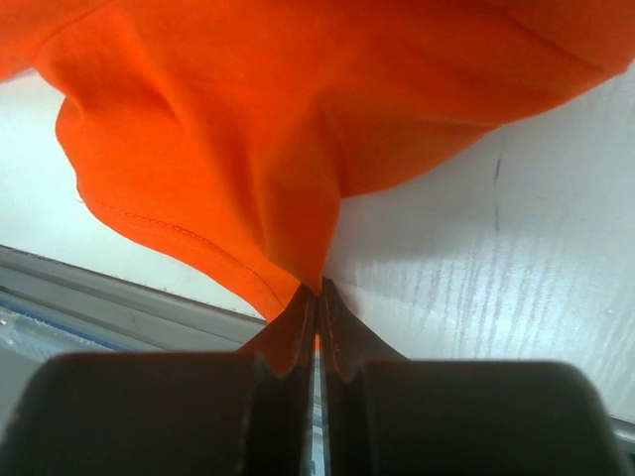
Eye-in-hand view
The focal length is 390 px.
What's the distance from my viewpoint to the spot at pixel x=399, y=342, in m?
Roughly 0.162 meters.

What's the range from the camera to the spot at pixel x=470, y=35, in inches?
Roughly 3.6 inches.

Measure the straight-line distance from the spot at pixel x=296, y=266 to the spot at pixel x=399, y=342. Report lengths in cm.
Roughly 5.6 centimeters.

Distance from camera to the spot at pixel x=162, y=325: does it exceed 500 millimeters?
No.

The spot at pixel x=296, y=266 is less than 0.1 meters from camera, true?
No.

